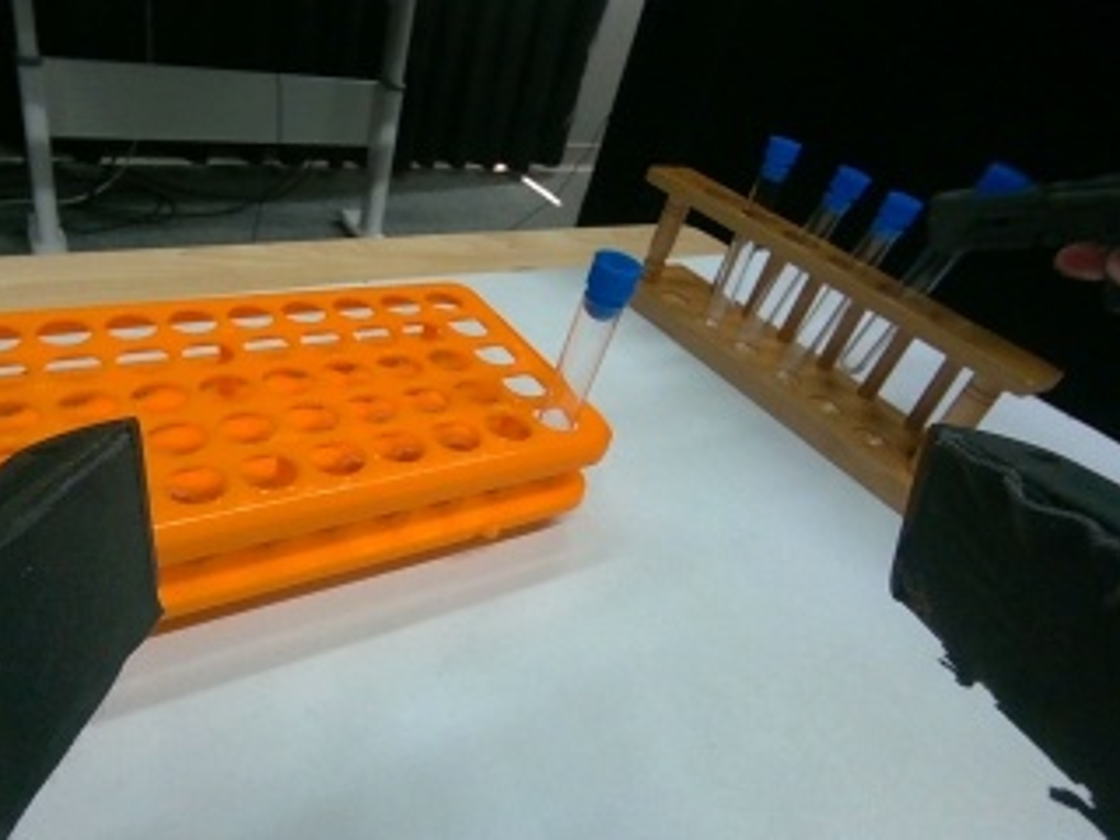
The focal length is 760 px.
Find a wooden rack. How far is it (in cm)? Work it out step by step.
Position in the image: (831, 404)
Opposite edges: (776, 414), (859, 264)
Size in the image = √((859 − 776)² + (414 − 264)²) = 171 px
Actual size ≈ 8.8 cm
Depth = focal length × actual size / size in the image = 760 × 8.8 / 171 = 39.1 cm
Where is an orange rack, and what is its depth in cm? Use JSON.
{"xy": [351, 449], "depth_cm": 25.2}
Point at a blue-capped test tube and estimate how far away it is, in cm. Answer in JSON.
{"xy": [614, 271], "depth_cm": 24.3}
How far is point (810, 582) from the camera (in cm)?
31.8
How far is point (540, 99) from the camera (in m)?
2.62
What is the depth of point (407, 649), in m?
0.25
